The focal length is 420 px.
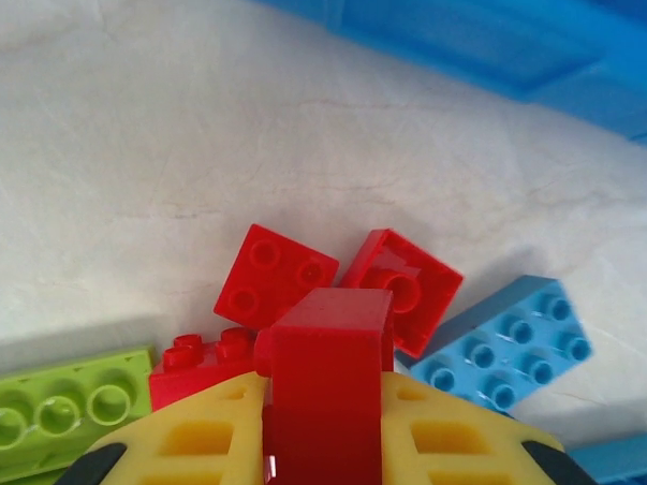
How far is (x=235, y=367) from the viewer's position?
0.123 meters

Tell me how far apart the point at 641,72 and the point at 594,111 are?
26mm

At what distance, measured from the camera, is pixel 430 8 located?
0.362 feet

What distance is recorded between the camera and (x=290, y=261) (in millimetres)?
135

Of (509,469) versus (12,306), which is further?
(12,306)

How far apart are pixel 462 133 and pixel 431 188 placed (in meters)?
0.025

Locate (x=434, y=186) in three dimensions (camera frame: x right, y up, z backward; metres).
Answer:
(0.043, 0.022, -0.163)

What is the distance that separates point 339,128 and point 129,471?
129mm

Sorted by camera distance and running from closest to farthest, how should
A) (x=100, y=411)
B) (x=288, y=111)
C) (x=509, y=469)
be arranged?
(x=509, y=469), (x=100, y=411), (x=288, y=111)

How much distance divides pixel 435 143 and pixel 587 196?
69 millimetres

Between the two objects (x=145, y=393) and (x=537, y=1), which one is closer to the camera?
(x=537, y=1)

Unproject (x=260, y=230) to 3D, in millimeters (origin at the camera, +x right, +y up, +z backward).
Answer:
(-20, 4, -135)

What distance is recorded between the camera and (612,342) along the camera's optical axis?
175 millimetres

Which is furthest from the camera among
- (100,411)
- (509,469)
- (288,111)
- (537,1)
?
(288,111)

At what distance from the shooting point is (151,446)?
0.063 meters

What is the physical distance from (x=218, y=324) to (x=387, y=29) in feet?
0.373

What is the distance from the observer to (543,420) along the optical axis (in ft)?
0.560

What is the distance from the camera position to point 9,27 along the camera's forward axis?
14.1cm

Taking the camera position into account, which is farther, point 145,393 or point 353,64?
point 353,64

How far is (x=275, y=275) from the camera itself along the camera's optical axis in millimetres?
134

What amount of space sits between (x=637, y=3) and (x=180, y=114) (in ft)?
0.534

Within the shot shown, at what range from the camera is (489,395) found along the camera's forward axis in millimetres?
144

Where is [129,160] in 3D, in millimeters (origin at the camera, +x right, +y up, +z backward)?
(-68, 29, -147)
